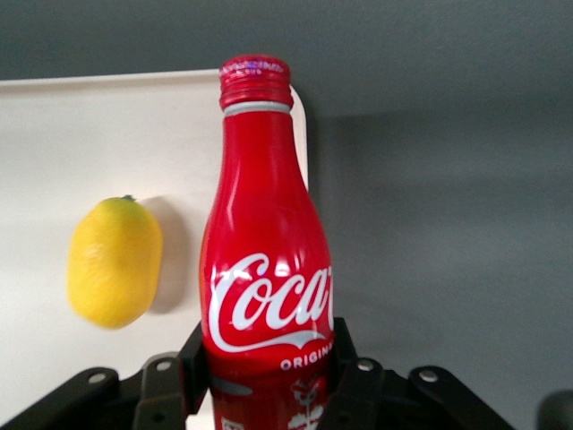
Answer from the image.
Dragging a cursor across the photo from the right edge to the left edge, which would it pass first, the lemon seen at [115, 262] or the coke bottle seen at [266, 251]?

the coke bottle

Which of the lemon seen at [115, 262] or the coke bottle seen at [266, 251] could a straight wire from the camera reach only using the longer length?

the lemon

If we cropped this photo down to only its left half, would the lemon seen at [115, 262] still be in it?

yes

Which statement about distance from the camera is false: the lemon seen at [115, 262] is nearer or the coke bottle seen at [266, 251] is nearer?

the lemon is nearer

